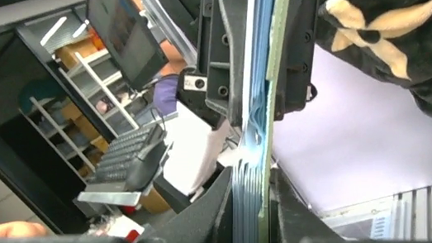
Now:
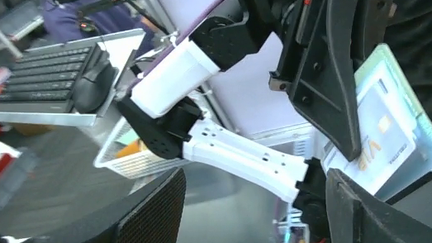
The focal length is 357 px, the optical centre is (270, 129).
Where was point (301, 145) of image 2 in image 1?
[379, 223]
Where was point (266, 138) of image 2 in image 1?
[341, 215]
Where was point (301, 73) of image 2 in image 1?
moved
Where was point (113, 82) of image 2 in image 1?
[161, 159]
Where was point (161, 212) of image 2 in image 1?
on the gripper
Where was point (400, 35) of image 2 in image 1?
out of view
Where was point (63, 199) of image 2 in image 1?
out of view
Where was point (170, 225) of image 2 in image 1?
on the gripper
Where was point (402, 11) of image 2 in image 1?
out of view
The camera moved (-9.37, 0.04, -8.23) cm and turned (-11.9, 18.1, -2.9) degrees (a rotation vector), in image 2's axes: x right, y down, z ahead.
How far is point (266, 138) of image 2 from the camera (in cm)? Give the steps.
Same point in image 1: (341, 215)
Lens distortion: small
Without the rotation = (341, 215) rotated by (11.9, -18.1, 2.9) degrees = (224, 139)
Disparity in x = 224 - 266 = -42 px
Pixels from centre = 224 - 270 = -46 px
Depth = (focal length * move right - pixels from centre * move ahead) / disparity = (357 * (-9.37) - (-46) * (-8.23)) / (-42) = (-3345.09 - 378.58) / (-42) = -3723.67 / (-42) = 88.7 cm
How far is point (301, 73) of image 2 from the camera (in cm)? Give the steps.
Same point in image 1: it moved, so can't triangulate
Depth by eye ≈ 27.9 cm
